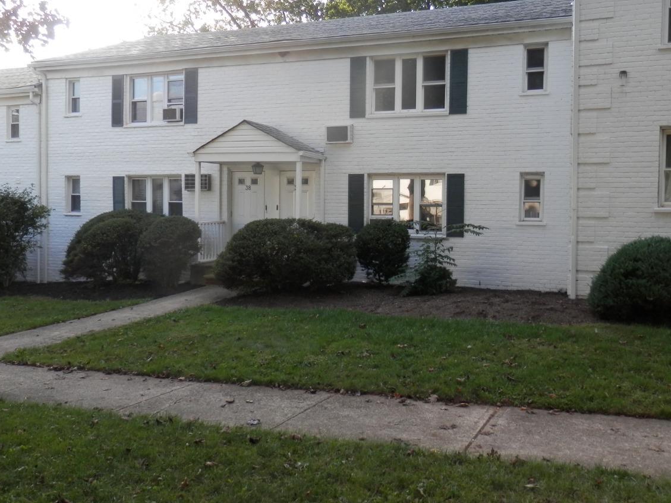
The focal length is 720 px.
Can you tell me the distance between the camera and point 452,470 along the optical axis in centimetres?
496

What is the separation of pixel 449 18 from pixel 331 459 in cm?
1269

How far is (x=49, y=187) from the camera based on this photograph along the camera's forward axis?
19.5m

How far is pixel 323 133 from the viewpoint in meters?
16.1

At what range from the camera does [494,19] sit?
47.2 feet

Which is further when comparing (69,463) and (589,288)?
(589,288)

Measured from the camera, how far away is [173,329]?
34.7 ft

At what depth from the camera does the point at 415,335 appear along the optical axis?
9330mm

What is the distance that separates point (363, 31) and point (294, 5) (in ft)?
58.3

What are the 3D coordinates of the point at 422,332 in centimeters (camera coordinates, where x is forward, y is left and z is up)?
(952, -116, -107)

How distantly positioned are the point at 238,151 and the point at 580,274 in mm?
7829

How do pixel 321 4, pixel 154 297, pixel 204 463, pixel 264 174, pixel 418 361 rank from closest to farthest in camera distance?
pixel 204 463 → pixel 418 361 → pixel 154 297 → pixel 264 174 → pixel 321 4

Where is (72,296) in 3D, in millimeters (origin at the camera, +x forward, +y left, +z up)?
(15308, 5459, -923)

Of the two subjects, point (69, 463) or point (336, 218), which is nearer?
point (69, 463)

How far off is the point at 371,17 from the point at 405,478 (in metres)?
15.6

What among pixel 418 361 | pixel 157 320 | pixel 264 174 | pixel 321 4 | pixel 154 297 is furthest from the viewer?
pixel 321 4

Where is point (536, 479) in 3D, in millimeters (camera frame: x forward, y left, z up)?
(4794, -1356, -1534)

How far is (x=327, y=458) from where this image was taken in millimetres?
5286

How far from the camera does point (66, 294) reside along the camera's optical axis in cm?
1554

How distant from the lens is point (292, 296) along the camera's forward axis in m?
13.3

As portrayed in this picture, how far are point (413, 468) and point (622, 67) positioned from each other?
928cm

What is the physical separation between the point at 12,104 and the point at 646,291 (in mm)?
17503

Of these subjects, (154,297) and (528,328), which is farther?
(154,297)
